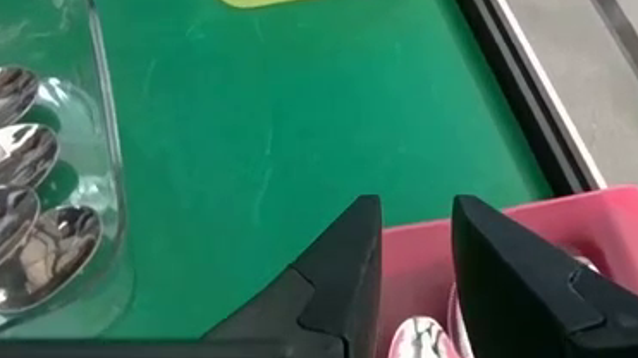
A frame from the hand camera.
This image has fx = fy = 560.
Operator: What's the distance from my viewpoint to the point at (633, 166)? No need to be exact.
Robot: Maybe 1.37m.
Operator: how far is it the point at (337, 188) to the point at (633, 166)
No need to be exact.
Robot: Around 1.31m.
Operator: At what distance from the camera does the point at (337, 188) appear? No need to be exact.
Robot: Roughly 0.33m.
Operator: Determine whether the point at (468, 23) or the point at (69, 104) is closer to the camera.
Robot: The point at (69, 104) is closest.
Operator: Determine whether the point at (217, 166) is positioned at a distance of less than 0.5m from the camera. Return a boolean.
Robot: True
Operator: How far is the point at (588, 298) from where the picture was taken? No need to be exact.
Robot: Depth: 0.07m.
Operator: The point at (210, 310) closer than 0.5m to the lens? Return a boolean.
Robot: True
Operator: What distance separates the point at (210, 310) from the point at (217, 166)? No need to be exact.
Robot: It's about 0.08m.
